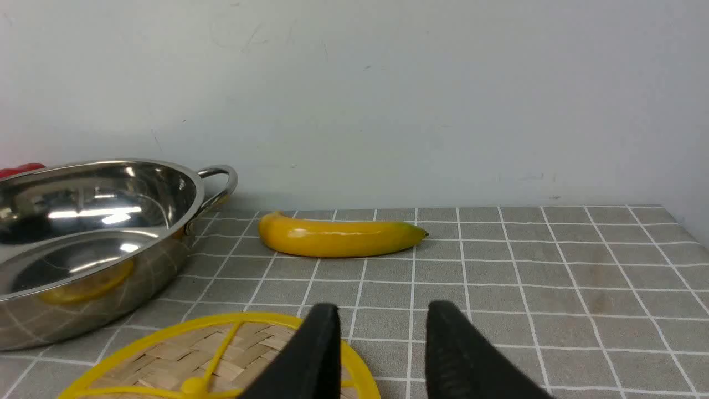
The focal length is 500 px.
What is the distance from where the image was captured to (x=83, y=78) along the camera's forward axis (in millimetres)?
563

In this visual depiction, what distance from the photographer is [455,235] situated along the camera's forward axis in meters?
0.539

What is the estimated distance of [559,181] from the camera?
591 millimetres

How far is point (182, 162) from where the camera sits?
23.84 inches

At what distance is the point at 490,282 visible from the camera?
0.458m

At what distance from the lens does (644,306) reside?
1.356 feet

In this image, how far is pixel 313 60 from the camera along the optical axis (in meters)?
0.541

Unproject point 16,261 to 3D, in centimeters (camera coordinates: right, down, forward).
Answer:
(-36.7, 5.6, 53.0)

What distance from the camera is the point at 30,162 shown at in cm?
61.2

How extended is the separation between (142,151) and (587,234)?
1.680 feet

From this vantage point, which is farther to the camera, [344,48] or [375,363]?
[344,48]

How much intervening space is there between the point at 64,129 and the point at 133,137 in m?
0.081

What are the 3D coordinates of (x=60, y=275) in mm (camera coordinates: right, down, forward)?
(-311, 69, 516)

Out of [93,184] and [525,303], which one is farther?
[93,184]

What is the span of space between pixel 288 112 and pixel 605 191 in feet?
1.246

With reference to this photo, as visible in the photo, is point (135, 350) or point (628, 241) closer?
point (135, 350)

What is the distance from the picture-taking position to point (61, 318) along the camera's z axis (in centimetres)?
39.0

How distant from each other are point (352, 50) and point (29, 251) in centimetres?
40.9

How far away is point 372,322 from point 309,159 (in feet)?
0.807

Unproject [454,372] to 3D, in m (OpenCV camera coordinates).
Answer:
(0.016, 0.029, 0.089)

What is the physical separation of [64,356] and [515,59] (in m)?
0.496
